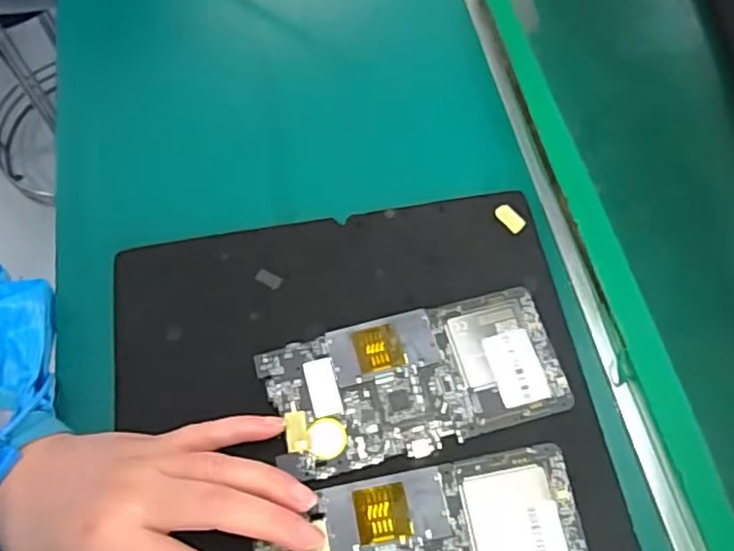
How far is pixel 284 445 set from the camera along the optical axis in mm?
320

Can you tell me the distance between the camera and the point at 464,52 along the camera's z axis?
59.5 cm

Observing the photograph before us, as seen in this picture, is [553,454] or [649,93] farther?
[649,93]

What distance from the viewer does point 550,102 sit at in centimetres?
41.4

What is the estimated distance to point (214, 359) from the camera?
352mm

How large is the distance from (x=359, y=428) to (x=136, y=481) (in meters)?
0.108

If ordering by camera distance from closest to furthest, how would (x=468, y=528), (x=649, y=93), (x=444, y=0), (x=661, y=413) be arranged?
(x=468, y=528)
(x=661, y=413)
(x=649, y=93)
(x=444, y=0)

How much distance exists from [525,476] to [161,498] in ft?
0.553

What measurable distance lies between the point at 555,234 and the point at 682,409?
0.121 metres

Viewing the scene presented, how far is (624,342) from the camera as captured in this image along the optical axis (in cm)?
35.3

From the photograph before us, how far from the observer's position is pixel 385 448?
1.051ft

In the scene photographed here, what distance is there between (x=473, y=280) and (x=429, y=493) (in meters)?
0.123

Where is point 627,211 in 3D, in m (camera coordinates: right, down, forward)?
(0.157, -0.038, 0.383)

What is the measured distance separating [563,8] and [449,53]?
0.517ft

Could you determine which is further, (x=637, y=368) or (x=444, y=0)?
(x=444, y=0)

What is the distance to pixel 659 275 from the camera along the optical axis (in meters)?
0.372

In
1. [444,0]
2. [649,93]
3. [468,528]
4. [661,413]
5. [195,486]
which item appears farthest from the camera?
[444,0]

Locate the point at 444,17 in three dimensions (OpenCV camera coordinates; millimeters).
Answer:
(70, -234, 575)

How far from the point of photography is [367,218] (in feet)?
1.263

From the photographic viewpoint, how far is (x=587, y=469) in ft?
1.051

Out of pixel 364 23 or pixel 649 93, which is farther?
pixel 364 23

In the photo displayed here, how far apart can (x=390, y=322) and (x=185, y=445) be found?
0.122 metres

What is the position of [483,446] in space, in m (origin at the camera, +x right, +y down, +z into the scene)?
(0.059, 0.087, 0.320)
